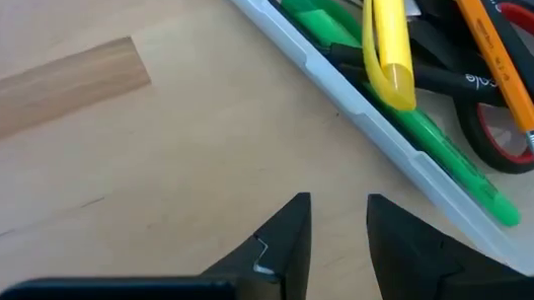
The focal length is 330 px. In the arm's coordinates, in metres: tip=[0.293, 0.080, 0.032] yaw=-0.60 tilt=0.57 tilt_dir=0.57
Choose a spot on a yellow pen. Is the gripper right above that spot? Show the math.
Yellow pen: pixel (385, 34)
Spot straight below the gripper: (311, 208)
Gap right in the image ≈ 0.018 m
Gap up in the image ≈ 0.063 m
Image right, in the arm's axes = (cos(yaw), sin(yaw)) = (cos(-0.60), sin(-0.60)) = (0.825, -0.565)
Image up, in the arm's axes = (-sin(yaw), cos(yaw)) = (0.565, 0.825)
Move = gap right × image right + gap up × image up = 0.018 × (0.825, -0.565) + 0.063 × (0.565, 0.825) = (0.050, 0.042) m
New position = tip + move = (0.293, 0.080) + (0.050, 0.042) = (0.343, 0.122) m
Distance to move = √(0.050² + 0.042²) = 0.065 m
Lined up (within 0.02 m)? 0.065 ≥ 0.02, so no
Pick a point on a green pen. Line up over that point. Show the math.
Green pen: pixel (435, 142)
Spot straight below the gripper: (311, 208)
Gap right in the image ≈ 0.047 m
Gap up in the image ≈ 0.026 m
Image right, in the arm's axes = (cos(yaw), sin(yaw)) = (cos(-0.60), sin(-0.60)) = (0.825, -0.565)
Image up, in the arm's axes = (-sin(yaw), cos(yaw)) = (0.565, 0.825)
Move = gap right × image right + gap up × image up = 0.047 × (0.825, -0.565) + 0.026 × (0.565, 0.825) = (0.053, -0.005) m
New position = tip + move = (0.293, 0.080) + (0.053, -0.005) = (0.346, 0.075) m
Distance to move = √(0.053² + (-0.005)²) = 0.053 m
Lined up already (within 0.02 m)? 0.053 ≥ 0.02, so no
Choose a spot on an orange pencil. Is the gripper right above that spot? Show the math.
Orange pencil: pixel (498, 58)
Spot straight below the gripper: (311, 208)
Gap right in the image ≈ 0.069 m
Gap up in the image ≈ 0.060 m
Image right, in the arm's axes = (cos(yaw), sin(yaw)) = (cos(-0.60), sin(-0.60)) = (0.825, -0.565)
Image up, in the arm's axes = (-sin(yaw), cos(yaw)) = (0.565, 0.825)
Move = gap right × image right + gap up × image up = 0.069 × (0.825, -0.565) + 0.060 × (0.565, 0.825) = (0.091, 0.011) m
New position = tip + move = (0.293, 0.080) + (0.091, 0.011) = (0.384, 0.091) m
Distance to move = √(0.091² + 0.011²) = 0.092 m
Lined up (within 0.02 m)? 0.092 ≥ 0.02, so no
